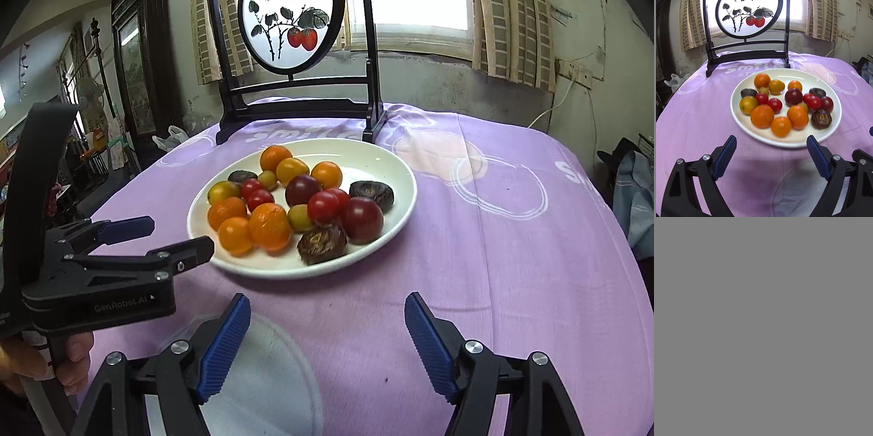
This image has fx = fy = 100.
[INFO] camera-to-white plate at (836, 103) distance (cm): 19.6
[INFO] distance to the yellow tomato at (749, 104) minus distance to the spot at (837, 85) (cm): -9.6
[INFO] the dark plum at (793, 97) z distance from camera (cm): 20.7
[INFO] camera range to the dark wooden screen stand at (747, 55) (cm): 40.0
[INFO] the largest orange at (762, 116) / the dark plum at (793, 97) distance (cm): 8.1
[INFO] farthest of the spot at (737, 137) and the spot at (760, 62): spot at (760, 62)
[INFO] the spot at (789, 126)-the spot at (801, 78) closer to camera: spot at (789, 126)
